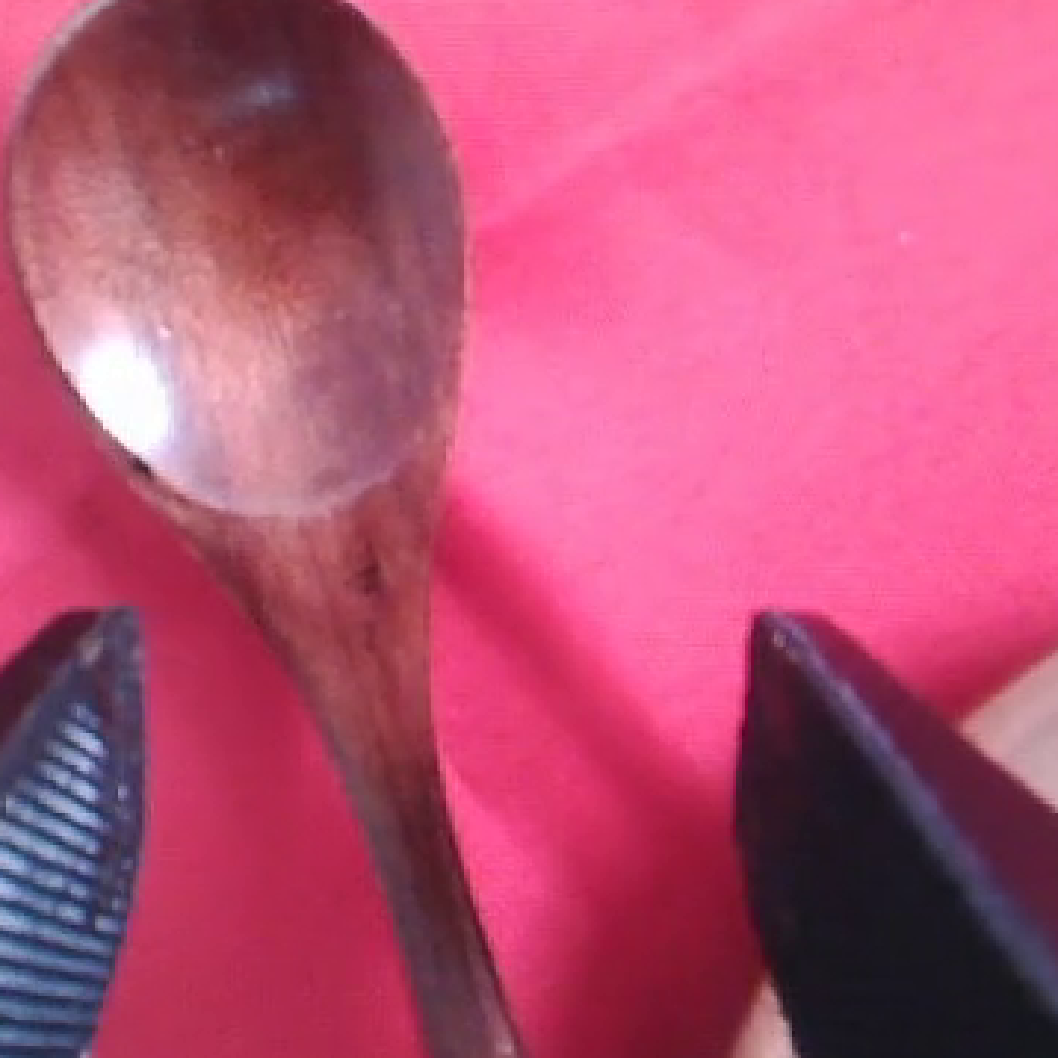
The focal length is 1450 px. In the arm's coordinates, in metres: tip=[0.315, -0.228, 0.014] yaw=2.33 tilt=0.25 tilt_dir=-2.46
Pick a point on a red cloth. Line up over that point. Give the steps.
Red cloth: pixel (896, 45)
Spot straight below the gripper: (447, 641)
Gap right in the image ≈ 0.045 m
Gap up in the image ≈ 0.056 m
Image right, in the arm's axes = (cos(yaw), sin(yaw)) = (cos(2.33), sin(2.33)) = (-0.688, 0.725)
Image up, in the arm's axes = (-sin(yaw), cos(yaw)) = (-0.725, -0.688)
Move = gap right × image right + gap up × image up = 0.045 × (-0.688, 0.725) + 0.056 × (-0.725, -0.688) = (-0.072, -0.006) m
Goal = tip + move = (0.315, -0.228) + (-0.072, -0.006) = (0.243, -0.234) m
Distance to move = √((-0.072)² + (-0.006)²) = 0.072 m
Lined up to begin with (within 0.02 m)? 0.072 ≥ 0.02, so no
